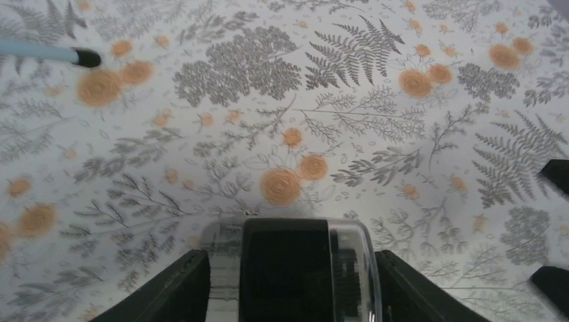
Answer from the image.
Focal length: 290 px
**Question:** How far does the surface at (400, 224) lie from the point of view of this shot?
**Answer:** 0.290 m

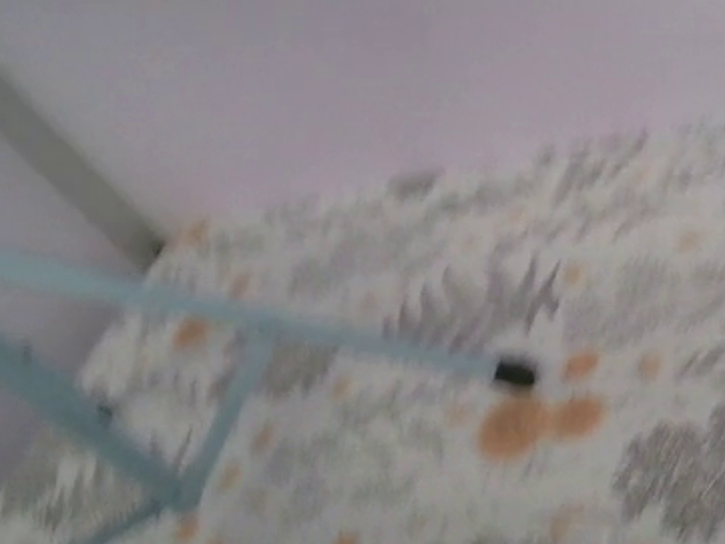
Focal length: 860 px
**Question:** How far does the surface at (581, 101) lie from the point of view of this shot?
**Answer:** 0.630 m

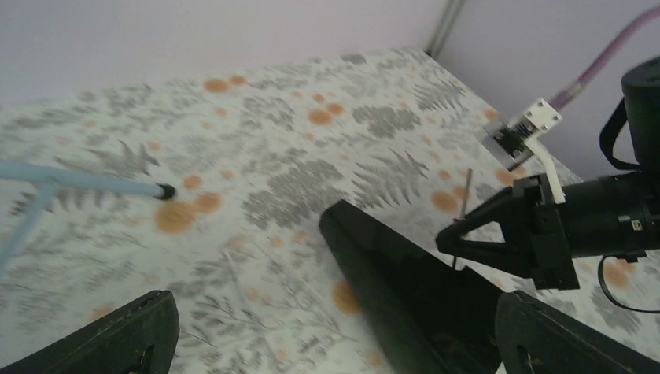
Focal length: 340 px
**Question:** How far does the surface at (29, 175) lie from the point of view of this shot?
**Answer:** 0.238 m

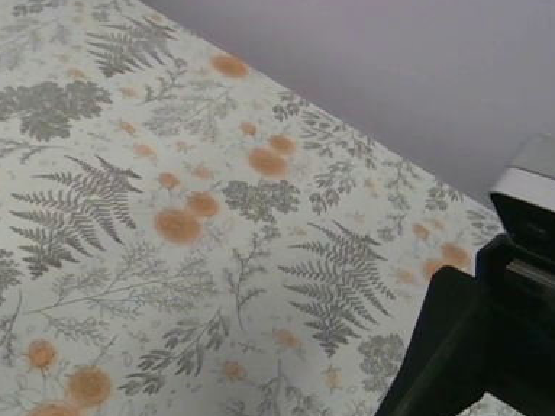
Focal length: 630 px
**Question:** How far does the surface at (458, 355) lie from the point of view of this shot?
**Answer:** 0.243 m

